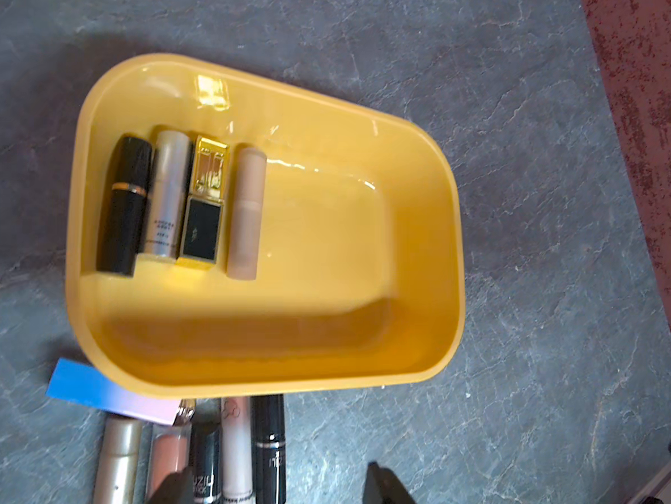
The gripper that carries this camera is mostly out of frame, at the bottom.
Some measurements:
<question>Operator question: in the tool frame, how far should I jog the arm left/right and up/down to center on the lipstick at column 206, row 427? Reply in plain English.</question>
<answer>Move 45 mm to the left and 98 mm down.</answer>
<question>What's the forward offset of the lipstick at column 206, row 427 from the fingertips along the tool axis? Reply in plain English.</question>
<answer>Close to 107 mm.</answer>
